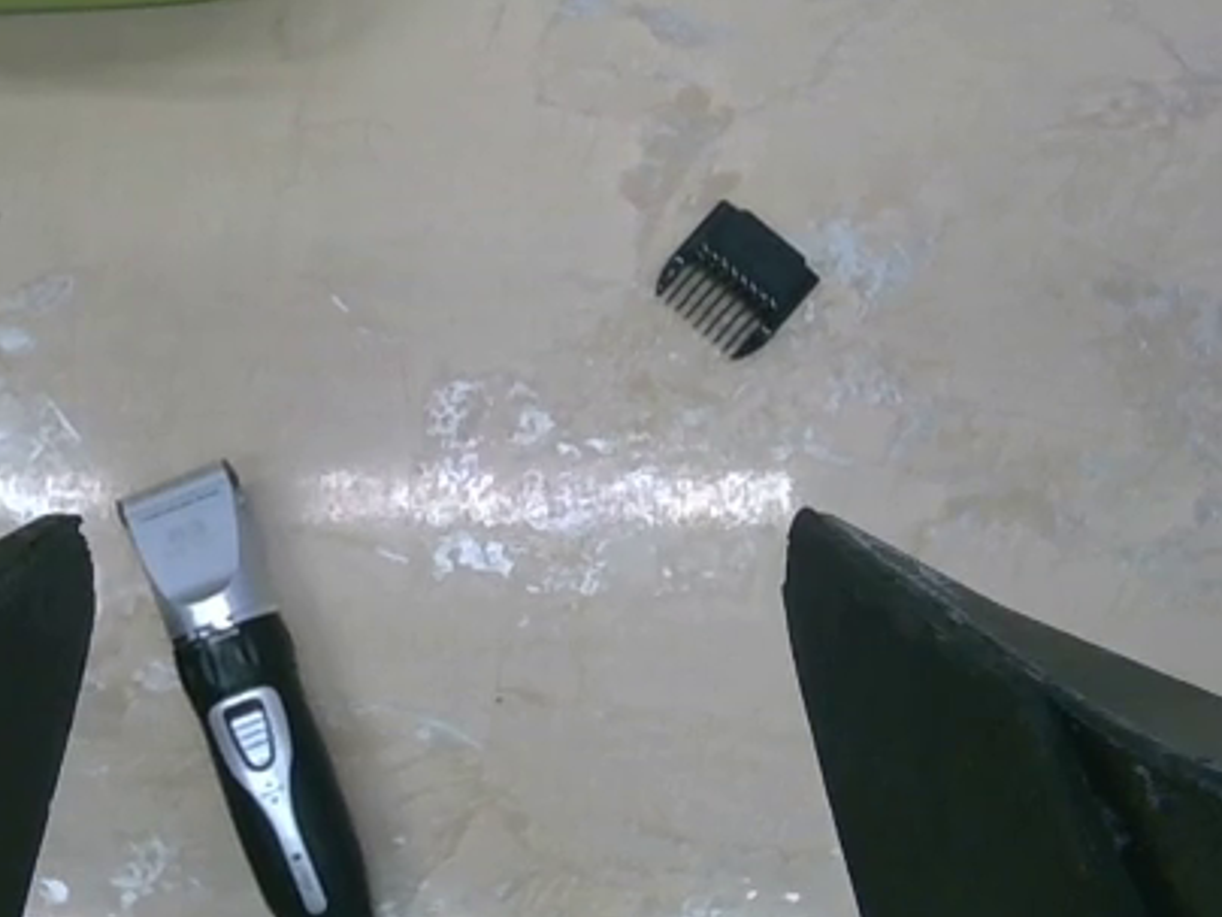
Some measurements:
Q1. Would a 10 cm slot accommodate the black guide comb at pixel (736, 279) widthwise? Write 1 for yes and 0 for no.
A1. 1

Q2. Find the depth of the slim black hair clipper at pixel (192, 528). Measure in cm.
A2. 41.8 cm

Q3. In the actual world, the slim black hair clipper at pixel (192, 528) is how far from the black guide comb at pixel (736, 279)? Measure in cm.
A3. 22.6 cm

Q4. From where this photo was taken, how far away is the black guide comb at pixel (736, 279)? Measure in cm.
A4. 46.3 cm

